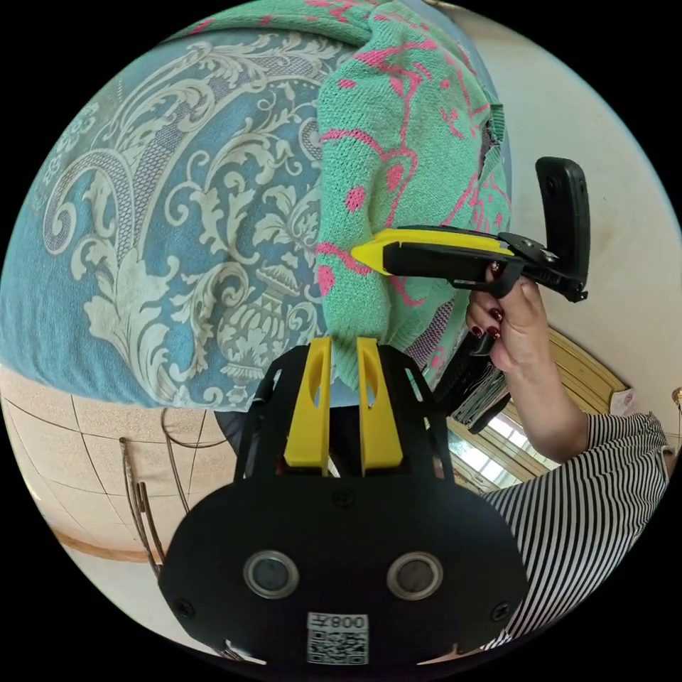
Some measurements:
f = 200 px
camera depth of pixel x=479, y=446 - 152.8 cm
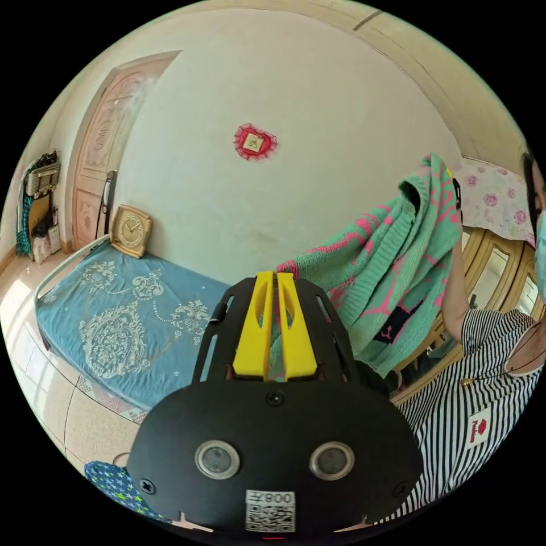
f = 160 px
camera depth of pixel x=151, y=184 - 86.2 cm
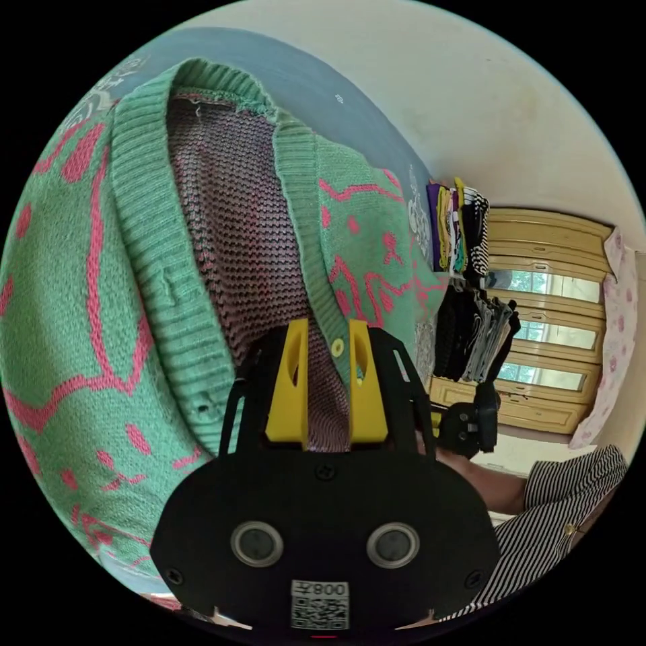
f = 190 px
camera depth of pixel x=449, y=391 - 167.0 cm
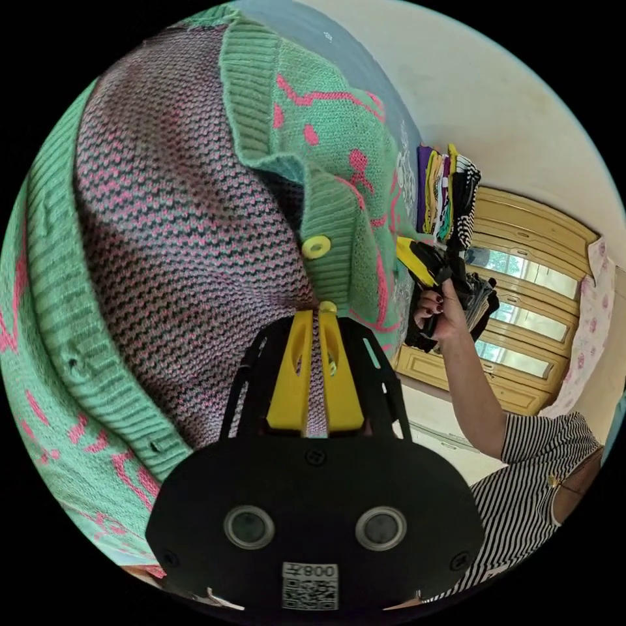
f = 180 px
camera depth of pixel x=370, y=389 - 7.3 cm
